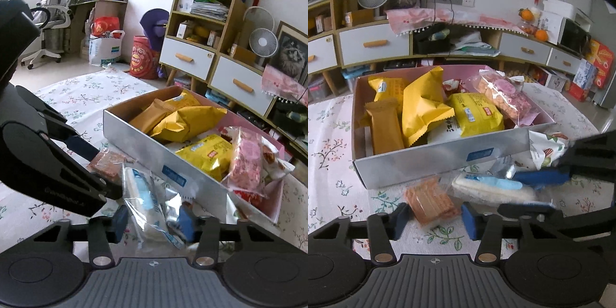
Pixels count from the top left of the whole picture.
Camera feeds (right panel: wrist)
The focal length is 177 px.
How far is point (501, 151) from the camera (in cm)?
19.4
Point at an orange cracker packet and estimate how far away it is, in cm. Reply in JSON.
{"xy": [433, 206], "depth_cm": 14.2}
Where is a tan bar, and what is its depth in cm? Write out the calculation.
Pixel: (386, 127)
Edges: (370, 128), (399, 123)
Apparent size = √((399 - 370)² + (128 - 123)²) = 29 px
Physical size ≈ 3.3 cm
Depth = focal length × physical size / apparent size = 177 × 3.3 / 29 = 20.1 cm
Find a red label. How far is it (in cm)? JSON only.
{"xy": [488, 111], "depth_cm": 18.8}
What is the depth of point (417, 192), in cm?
14.9
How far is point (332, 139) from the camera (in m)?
0.22
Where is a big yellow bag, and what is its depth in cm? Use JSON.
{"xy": [424, 109], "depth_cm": 17.7}
